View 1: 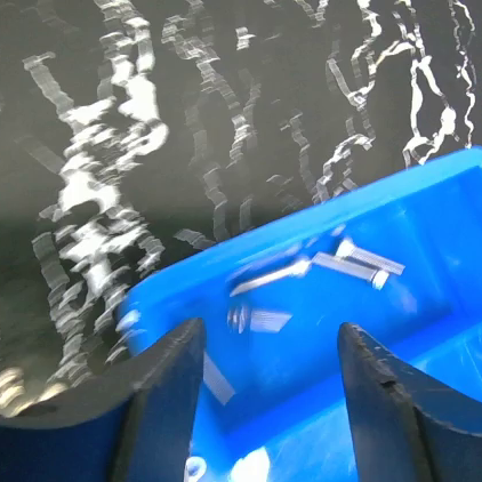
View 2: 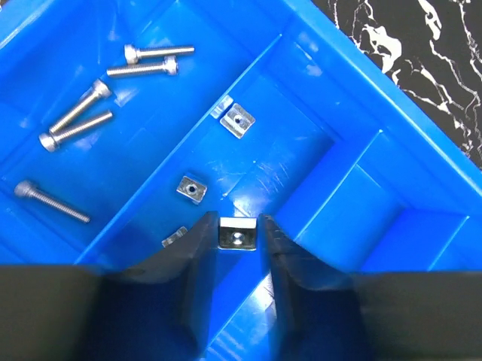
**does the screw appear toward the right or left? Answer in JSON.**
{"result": "left"}

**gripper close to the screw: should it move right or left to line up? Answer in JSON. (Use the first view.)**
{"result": "right"}

